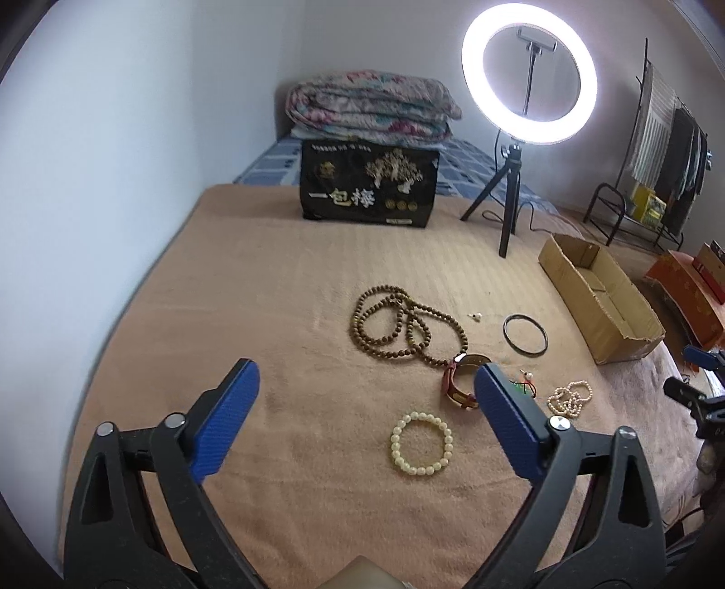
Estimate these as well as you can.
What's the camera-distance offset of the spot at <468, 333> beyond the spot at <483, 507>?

My estimate is 151 mm.

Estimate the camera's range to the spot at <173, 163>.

380 mm from the camera.

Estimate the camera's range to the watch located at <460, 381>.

267 mm, roughly.

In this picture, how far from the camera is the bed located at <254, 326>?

298 mm, roughly.

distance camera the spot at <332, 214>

About 482 mm from the camera.

